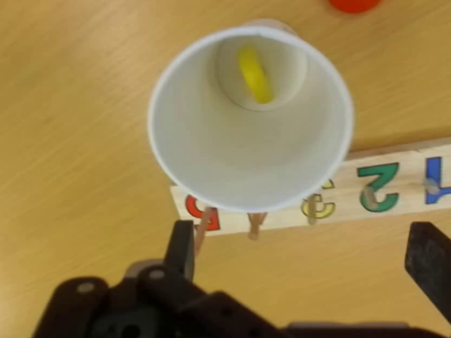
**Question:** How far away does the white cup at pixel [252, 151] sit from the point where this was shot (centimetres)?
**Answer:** about 22.9cm

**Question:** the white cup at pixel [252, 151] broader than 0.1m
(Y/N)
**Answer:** N

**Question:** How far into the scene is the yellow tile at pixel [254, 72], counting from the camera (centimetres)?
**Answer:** about 24.5cm

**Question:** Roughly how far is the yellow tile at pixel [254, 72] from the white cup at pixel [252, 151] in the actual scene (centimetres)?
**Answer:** about 5.3cm

